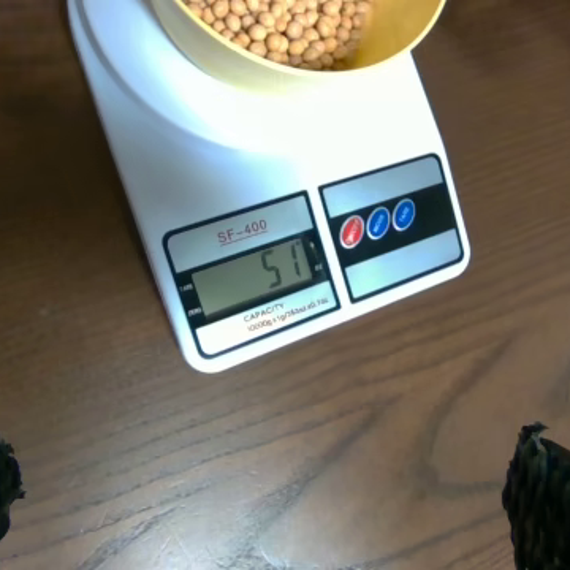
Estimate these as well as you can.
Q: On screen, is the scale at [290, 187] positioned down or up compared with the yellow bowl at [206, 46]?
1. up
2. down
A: 2. down
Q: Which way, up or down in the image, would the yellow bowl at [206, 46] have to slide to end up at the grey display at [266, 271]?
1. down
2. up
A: 1. down
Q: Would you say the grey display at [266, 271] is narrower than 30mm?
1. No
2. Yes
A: 2. Yes
